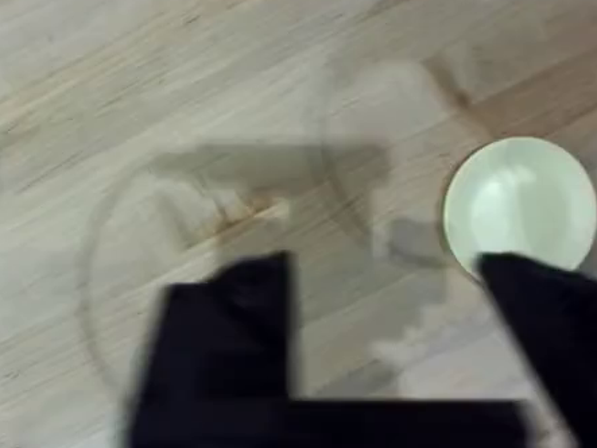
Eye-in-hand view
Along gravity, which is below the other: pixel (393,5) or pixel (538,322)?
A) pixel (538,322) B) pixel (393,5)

B) pixel (393,5)

